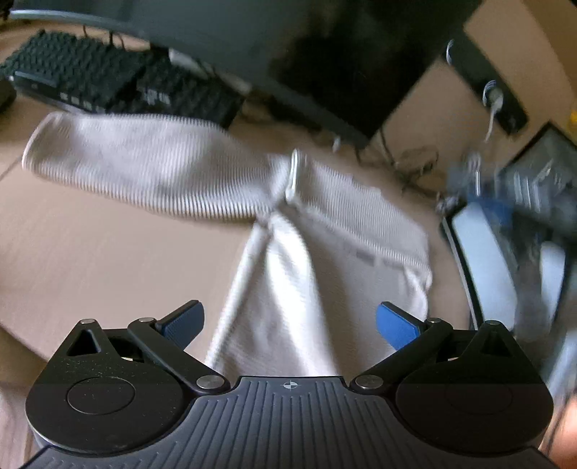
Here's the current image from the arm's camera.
Query: Say the depth of the surface at <322, 382>. Round it.
Result: The picture puts the surface at <322, 382> at a depth of 0.06 meters.
Query: Give me the range from the camera to the surface at <150, 160>. Round it.
Result: Seen from the camera, the surface at <150, 160> lies at a depth of 0.24 meters.
Query: What depth would a depth sensor at the camera report for the surface at <107, 250>? Round it.
Result: The camera is separated from the surface at <107, 250> by 0.19 meters.
Query: distance from camera to the surface at <317, 319>? Round it.
Result: The estimated depth of the surface at <317, 319> from the camera is 0.25 meters.
Query: Is the surface at <184, 169> nearer the camera than the surface at <341, 283> is?
Result: Yes
Query: How far does the camera sit from the surface at <185, 191>? Round it.
Result: The distance between the lens and the surface at <185, 191> is 0.27 meters.
Query: Now find how far the surface at <341, 283> is from the surface at <150, 160>. Round it.
Result: A string stretched from the surface at <150, 160> to the surface at <341, 283> would measure 0.25 meters.
Query: Determine the distance from the surface at <317, 319> to the surface at <322, 382>. Round it.
Result: The segment joining the surface at <317, 319> and the surface at <322, 382> has a length of 0.19 meters.
